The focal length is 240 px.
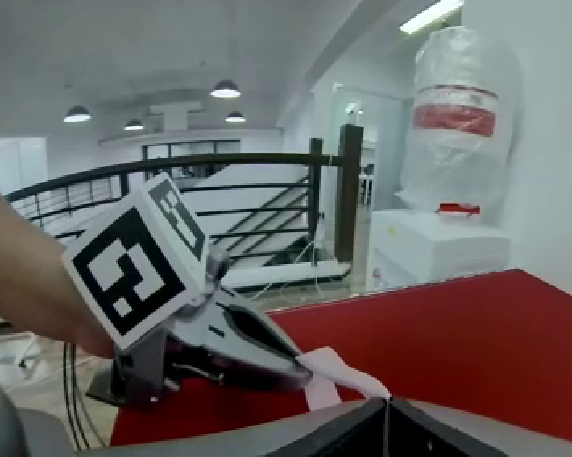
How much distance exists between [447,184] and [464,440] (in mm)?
534

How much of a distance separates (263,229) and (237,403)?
209.7cm

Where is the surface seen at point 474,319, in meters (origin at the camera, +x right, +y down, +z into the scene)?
(0.272, 0.130, 0.266)

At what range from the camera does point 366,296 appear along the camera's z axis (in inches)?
14.30

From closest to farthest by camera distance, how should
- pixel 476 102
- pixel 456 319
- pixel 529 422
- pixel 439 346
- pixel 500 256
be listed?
pixel 529 422
pixel 439 346
pixel 456 319
pixel 476 102
pixel 500 256

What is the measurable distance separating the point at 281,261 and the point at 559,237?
209.5cm

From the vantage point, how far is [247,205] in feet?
7.281

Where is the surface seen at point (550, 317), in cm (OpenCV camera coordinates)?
(43.2, 13.5, 22.5)

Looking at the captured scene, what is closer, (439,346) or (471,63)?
(439,346)

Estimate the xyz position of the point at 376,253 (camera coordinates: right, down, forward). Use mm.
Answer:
(242, 64, 634)

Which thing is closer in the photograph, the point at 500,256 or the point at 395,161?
the point at 500,256

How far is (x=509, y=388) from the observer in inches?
5.56

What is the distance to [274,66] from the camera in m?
4.028

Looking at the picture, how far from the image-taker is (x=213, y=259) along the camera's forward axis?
7.55 inches

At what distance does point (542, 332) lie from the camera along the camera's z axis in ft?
0.658

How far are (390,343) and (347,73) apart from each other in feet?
13.693

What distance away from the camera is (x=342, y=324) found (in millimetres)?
304

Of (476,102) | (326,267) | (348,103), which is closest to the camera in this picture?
(476,102)

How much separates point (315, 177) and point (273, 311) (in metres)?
1.855

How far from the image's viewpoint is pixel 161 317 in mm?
130

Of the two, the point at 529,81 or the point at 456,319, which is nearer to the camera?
the point at 456,319

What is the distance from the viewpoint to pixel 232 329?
0.180 m

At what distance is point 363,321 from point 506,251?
466 mm
